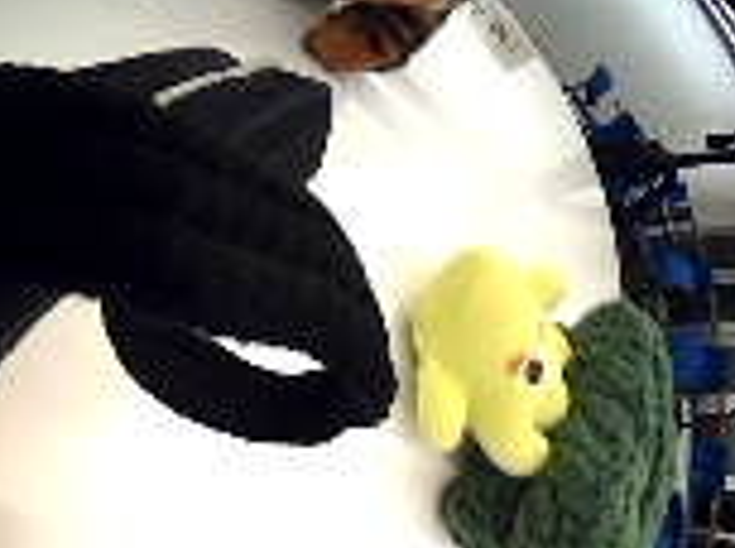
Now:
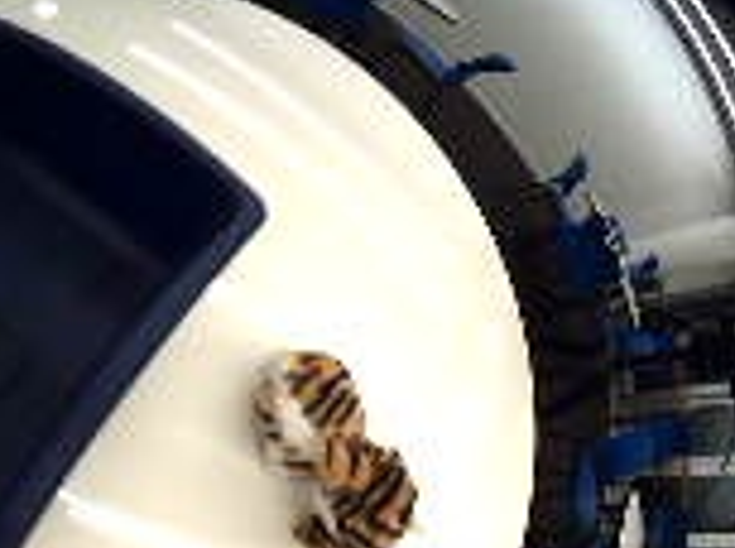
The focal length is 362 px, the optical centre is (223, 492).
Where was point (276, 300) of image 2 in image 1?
out of view
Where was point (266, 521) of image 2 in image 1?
[257, 16]
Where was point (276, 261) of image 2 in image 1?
out of view
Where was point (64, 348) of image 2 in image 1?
out of view
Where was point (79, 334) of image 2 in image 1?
out of view
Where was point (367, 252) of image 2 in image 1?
out of view
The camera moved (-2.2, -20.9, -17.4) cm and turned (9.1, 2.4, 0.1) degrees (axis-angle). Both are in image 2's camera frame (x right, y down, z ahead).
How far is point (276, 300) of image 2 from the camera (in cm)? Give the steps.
Match in image 1: out of view, so can't triangulate
Estimated depth ≈ 26.6 cm
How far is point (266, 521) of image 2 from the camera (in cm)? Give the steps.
Match in image 1: (257, 16)
Lens distortion: too large to triangulate
Estimated depth ≈ 27.4 cm
